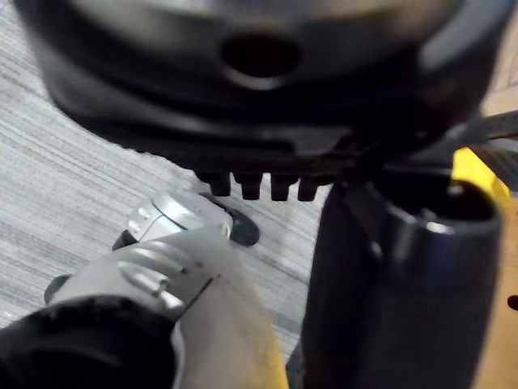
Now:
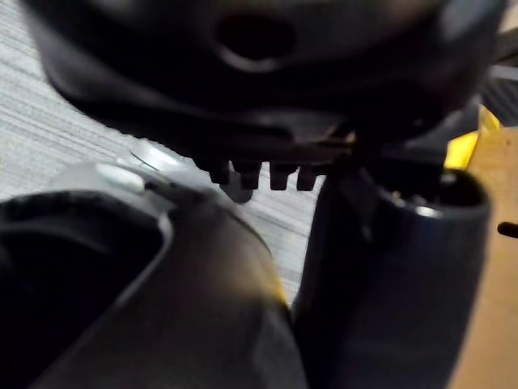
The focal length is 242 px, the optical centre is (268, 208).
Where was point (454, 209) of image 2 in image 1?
on the gripper
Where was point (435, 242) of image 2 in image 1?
on the gripper
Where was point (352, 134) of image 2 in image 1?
on the gripper
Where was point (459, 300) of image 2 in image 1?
on the gripper
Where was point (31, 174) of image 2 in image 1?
[50, 203]
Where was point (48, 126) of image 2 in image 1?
[75, 159]
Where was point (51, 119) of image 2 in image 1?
[78, 154]
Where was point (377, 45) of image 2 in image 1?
on the gripper
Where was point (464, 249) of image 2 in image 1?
on the gripper
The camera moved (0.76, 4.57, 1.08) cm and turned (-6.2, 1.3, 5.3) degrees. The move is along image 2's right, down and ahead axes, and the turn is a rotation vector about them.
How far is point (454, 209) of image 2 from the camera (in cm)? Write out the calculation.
Same point in image 1: it moves with the camera, so can't triangulate
Depth ≈ 4.7 cm
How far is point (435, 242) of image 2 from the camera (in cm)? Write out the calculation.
Same point in image 1: it moves with the camera, so can't triangulate
Depth ≈ 4.8 cm
